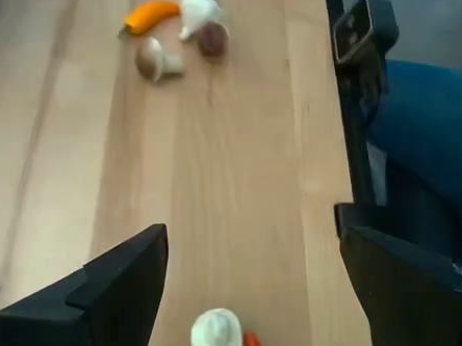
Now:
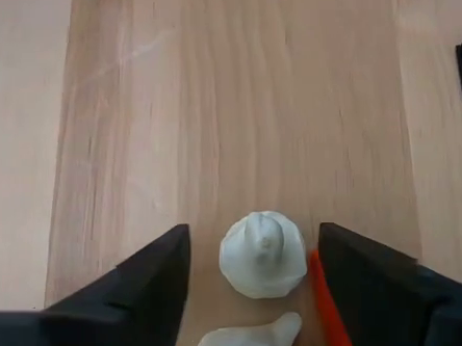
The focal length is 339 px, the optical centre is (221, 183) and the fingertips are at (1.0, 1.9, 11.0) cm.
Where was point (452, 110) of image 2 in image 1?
[331, 246]
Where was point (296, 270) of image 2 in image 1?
[236, 345]
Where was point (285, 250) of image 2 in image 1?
[232, 334]
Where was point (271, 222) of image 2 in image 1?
[223, 317]
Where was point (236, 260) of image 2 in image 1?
[202, 340]
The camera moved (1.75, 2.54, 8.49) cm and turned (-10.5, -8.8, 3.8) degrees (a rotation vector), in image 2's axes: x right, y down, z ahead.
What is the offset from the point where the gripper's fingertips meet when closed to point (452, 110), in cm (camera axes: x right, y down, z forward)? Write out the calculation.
Same point in image 1: (331, 246)
Lens distortion: small
Corrected for the turn = (331, 246) rotated by (10.5, 8.8, -3.8) degrees = (392, 176)
Disparity in y = 176 - 110 = 66 px
Pixels from centre = 176 - 183 = -7 px
Depth = (focal length * move down - pixels from centre * move ahead) / disparity = (339 * 2.54 - (-7) * 8.49) / 66 = (861.06 - (-59.43)) / 66 = 920.49 / 66 = 13.9 cm
Right of the camera = (x - centre x) * depth / focal length = (452 - 221) * 13.9 / 339 = 9.5 cm
Down from the camera = (y - centre y) * depth / focal length = (110 - 183) * 13.9 / 339 = -3.0 cm
From the fingertips = (right, down, depth) - fingertips = (9.5, -3.0, 13.9) - (1.0, 1.9, 11.0) = (8.5, -4.9, 2.9) cm
Would the fingertips close on that exact spot? no
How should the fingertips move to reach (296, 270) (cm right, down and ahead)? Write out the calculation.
Same point in image 1: (236, 345)
Lens distortion: small
Corrected for the turn = (236, 345) rotated by (10.5, 8.8, -3.8) degrees = (295, 274)
Disparity in y = 274 - 270 = 4 px, too small to triangulate
Depth ≈ 11.4 cm
Right of the camera = (x - centre x) * depth / focal length = (296 - 221) * 11.4 / 339 = 2.5 cm
Down from the camera = (y - centre y) * depth / focal length = (270 - 183) * 11.4 / 339 = 2.9 cm
From the fingertips = (right, down, depth) - fingertips = (2.5, 2.9, 11.4) - (1.0, 1.9, 11.0) = (1.5, 1.0, 0.4) cm
Would the fingertips close on that exact spot? maybe
